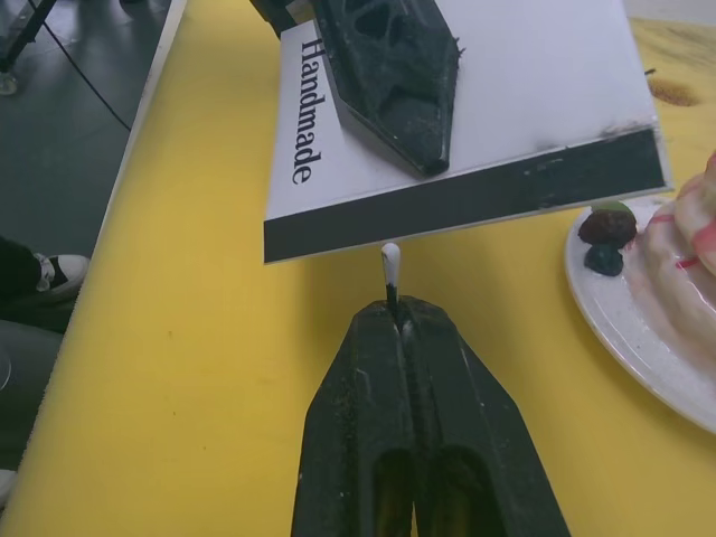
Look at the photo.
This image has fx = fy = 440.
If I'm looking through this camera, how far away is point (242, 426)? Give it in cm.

13 cm

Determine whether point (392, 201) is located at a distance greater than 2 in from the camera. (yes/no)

yes

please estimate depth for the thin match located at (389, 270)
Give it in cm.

12 cm

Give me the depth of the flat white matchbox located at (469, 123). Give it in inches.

4 in

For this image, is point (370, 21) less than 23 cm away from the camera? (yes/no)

yes

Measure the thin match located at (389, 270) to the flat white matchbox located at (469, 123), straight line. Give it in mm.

43 mm

